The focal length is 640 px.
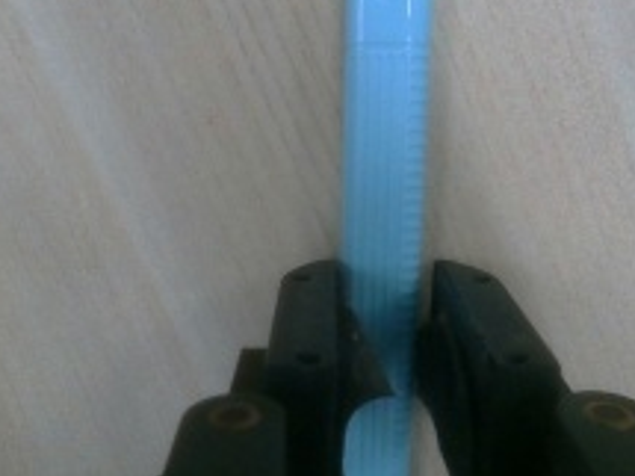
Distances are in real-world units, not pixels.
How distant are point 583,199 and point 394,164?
0.03 m

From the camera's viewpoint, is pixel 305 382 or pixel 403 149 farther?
pixel 403 149

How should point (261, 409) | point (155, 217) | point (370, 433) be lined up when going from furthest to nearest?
point (155, 217) > point (370, 433) > point (261, 409)

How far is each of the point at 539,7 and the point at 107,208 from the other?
0.08 meters

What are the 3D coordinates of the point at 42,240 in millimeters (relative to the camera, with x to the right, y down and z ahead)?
(-48, 1, 113)

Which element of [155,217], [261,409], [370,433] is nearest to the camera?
[261,409]

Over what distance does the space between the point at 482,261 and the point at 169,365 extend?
0.192 ft

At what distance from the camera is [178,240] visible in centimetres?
11.1

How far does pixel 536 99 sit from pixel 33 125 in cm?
8.2

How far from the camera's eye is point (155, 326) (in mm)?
115

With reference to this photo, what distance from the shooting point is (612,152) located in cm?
10.2

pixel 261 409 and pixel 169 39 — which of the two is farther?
pixel 169 39

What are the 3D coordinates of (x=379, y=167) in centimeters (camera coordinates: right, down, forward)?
(1.0, -1.1, 10.0)

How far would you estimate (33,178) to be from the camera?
11.0 centimetres

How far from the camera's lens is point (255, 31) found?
0.10 meters

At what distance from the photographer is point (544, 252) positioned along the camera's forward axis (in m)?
0.11

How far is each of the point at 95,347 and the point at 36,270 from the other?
0.02 meters

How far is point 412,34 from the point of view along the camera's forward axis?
9.5cm

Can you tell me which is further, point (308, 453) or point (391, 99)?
point (391, 99)

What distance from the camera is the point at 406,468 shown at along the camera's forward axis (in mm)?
92

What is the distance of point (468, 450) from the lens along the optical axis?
73mm

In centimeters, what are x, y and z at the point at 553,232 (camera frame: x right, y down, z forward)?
(3.9, -0.1, 10.6)

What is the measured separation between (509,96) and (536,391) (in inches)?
2.05
